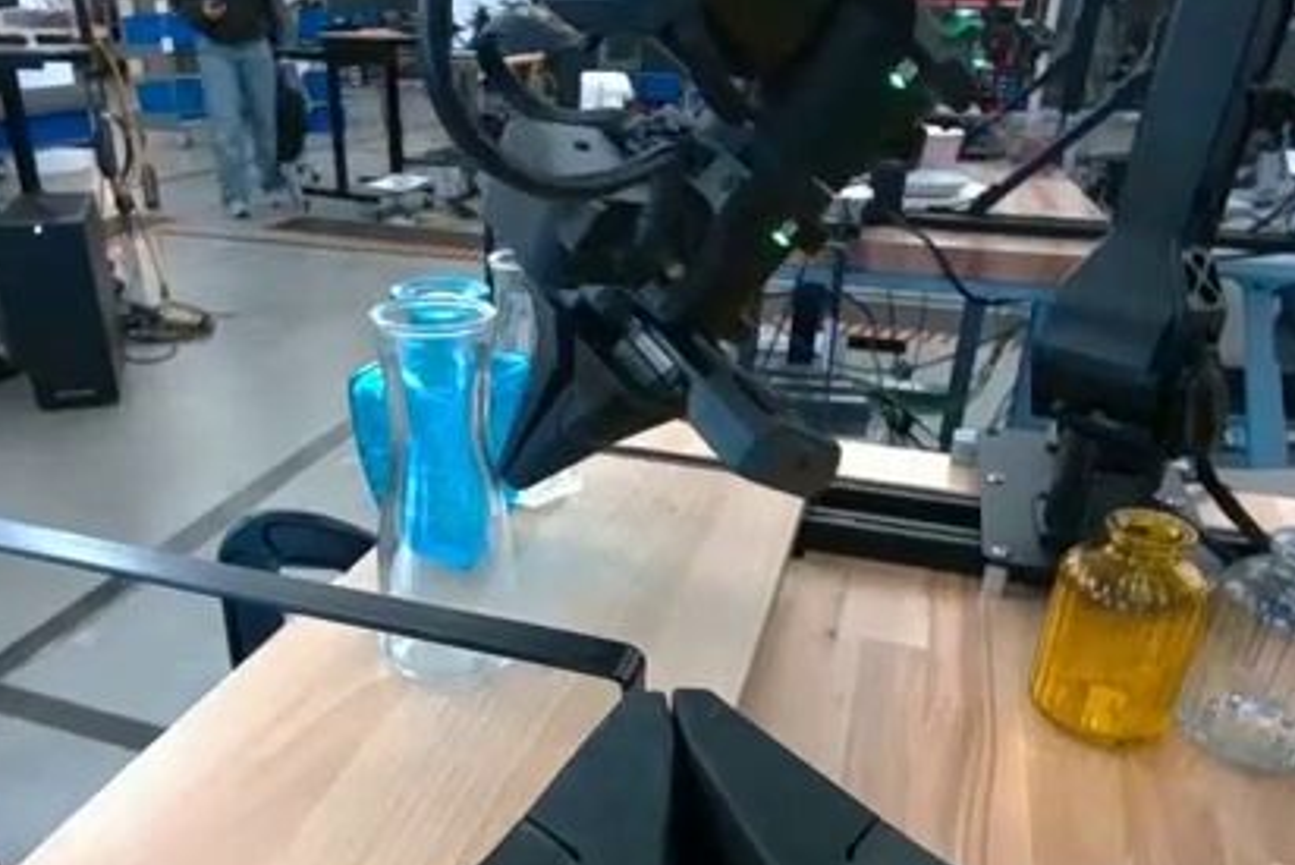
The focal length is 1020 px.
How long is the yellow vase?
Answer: approximately 4.1 in
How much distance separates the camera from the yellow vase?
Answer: approximately 17.2 in
